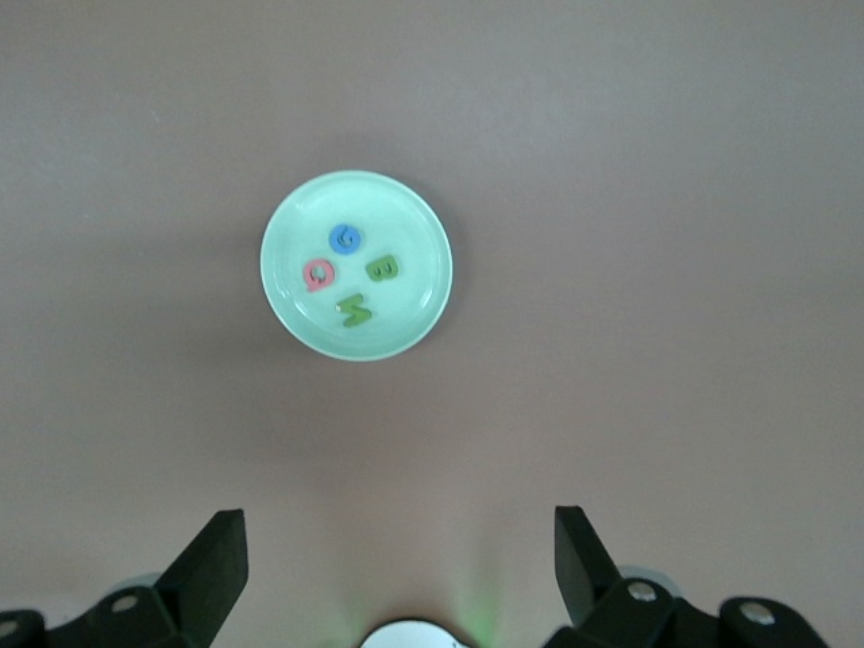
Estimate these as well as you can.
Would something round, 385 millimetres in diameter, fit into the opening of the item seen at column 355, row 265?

no

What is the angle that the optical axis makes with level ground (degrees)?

73°

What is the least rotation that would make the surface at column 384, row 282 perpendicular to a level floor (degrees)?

85°

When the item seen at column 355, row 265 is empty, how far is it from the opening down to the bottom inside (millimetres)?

21 millimetres

